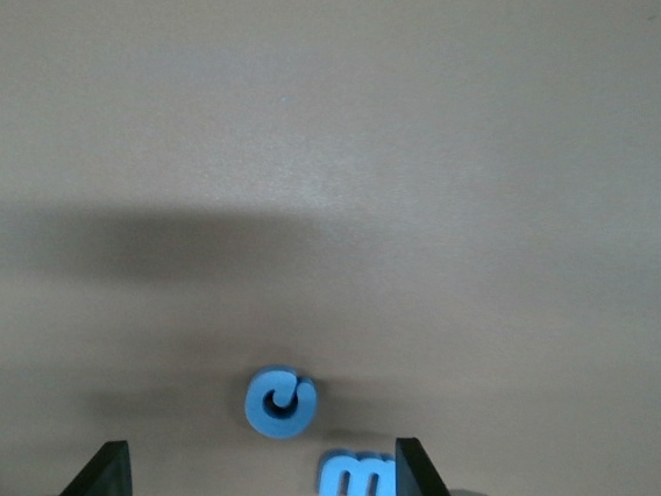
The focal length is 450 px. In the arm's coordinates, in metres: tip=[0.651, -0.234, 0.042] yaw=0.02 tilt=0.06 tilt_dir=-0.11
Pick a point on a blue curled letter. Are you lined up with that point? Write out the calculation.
Blue curled letter: pixel (282, 398)
Where the gripper would land: (263, 403)
Error right in the image ≈ 0.009 m
Error up in the image ≈ 0.002 m
Image right, in the arm's axes = (cos(yaw), sin(yaw)) = (cos(0.02), sin(0.02)) = (1.000, 0.020)
Image up, in the arm's axes = (-sin(yaw), cos(yaw)) = (-0.020, 1.000)
Move = error right * image right + error up * image up = 0.009 * (1.000, 0.020) + 0.002 * (-0.020, 1.000) = (0.009, 0.002) m
Target = tip + move = (0.651, -0.234) + (0.009, 0.002) = (0.660, -0.232) m
Length of the move = sqrt(0.009^2 + 0.002^2) = 0.009 m
Lined up (within 0.02 m)? 0.009 < 0.02, so yes
